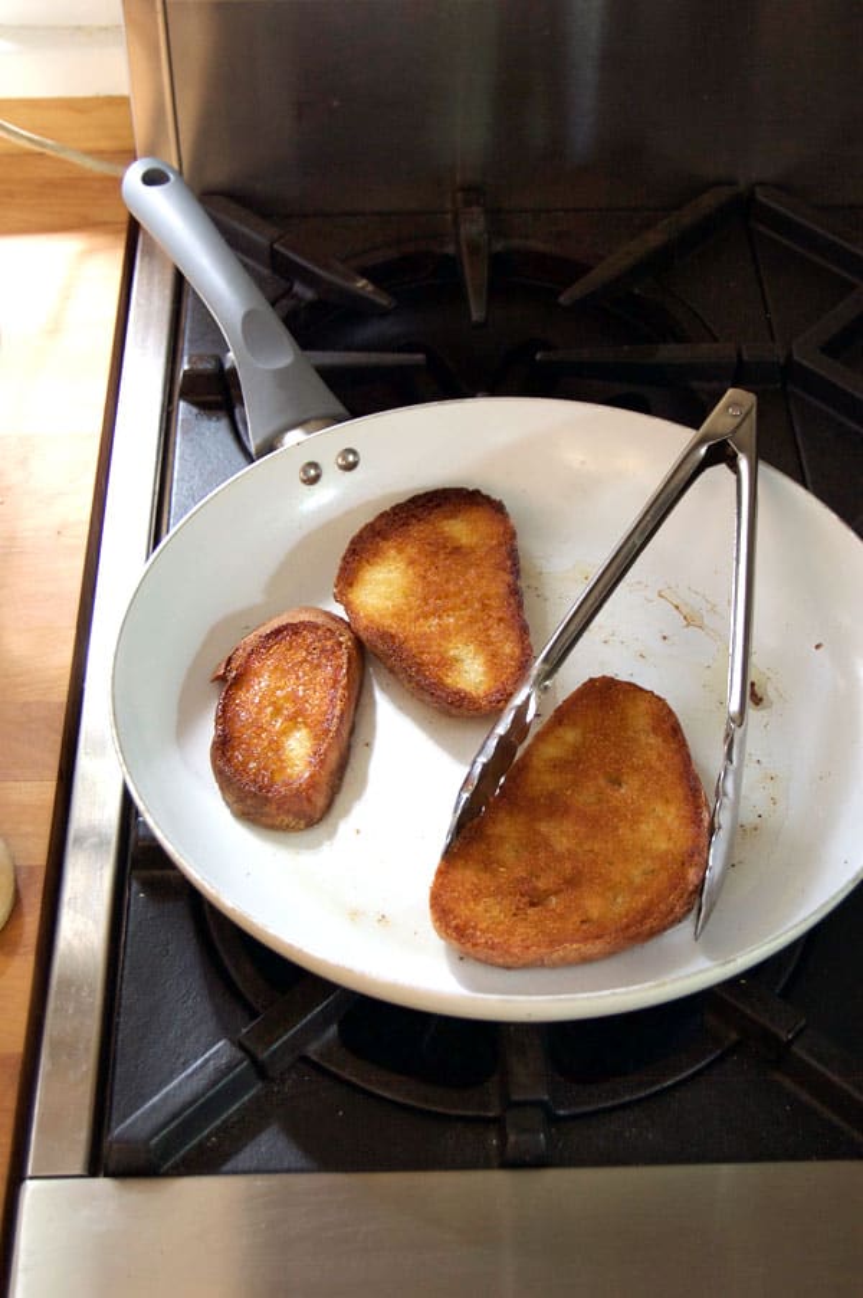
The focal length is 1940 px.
d(the bread slice at pixel column 580, row 838, the stainless steel tongs at pixel column 600, row 587) (inches) ... 4.2
the stainless steel tongs at pixel column 600, row 587 end-to-end length (inches) ... 8.5
the bread slice at pixel column 580, row 838 real width (inches) ... 3.3
